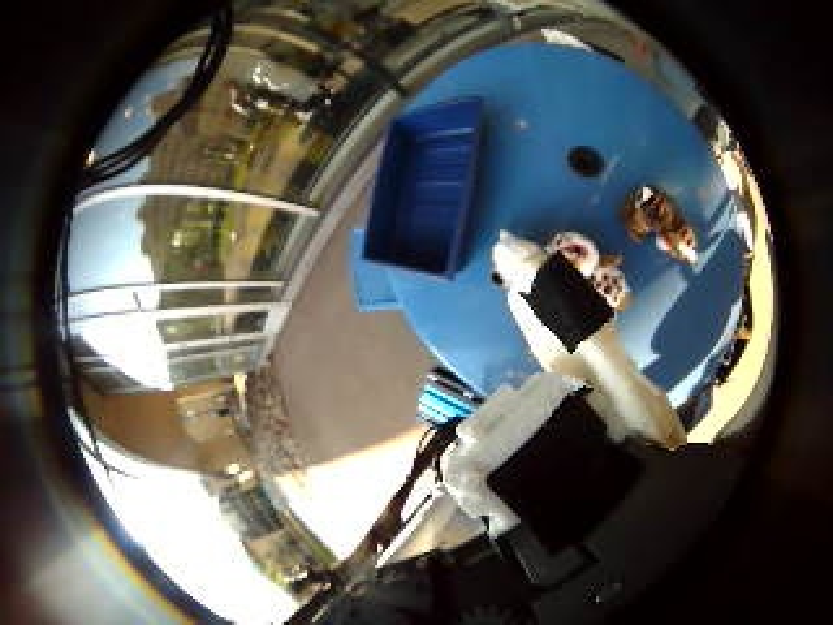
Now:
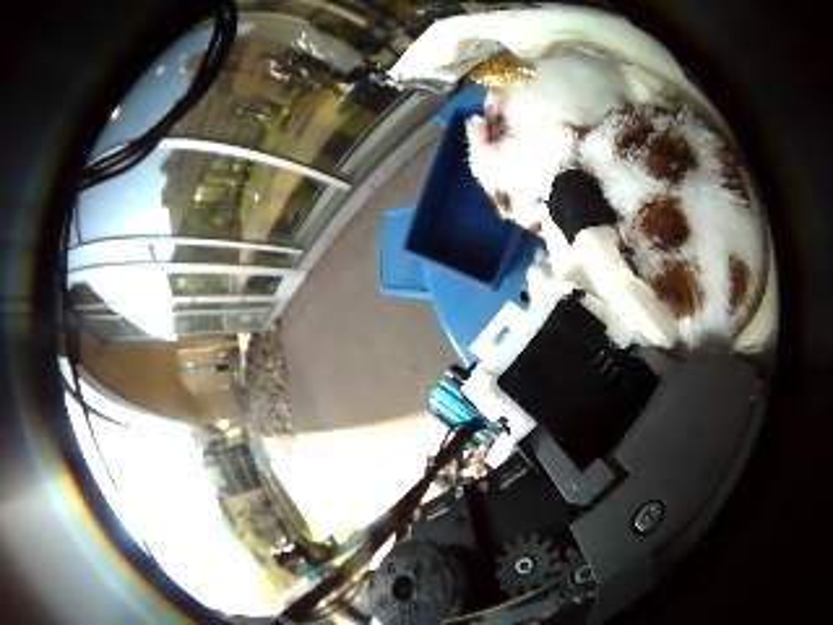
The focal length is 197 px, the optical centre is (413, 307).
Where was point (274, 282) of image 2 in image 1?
[261, 318]
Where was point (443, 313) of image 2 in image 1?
[415, 319]
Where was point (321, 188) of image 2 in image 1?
[293, 219]
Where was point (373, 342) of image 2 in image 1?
[365, 362]
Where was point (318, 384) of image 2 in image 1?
[319, 414]
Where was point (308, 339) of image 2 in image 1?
[302, 371]
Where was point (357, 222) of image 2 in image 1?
[332, 247]
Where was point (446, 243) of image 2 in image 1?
[404, 247]
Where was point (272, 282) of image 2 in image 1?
[259, 318]
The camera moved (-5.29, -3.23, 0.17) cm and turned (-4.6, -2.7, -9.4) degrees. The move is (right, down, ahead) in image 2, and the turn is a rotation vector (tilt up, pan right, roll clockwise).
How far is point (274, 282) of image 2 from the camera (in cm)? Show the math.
Match in image 1: (261, 318)
Lens distortion: too large to triangulate
Estimated depth ≈ 252.2 cm
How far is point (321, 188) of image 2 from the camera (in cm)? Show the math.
Match in image 1: (293, 219)
Lens distortion: too large to triangulate
Estimated depth ≈ 156.9 cm
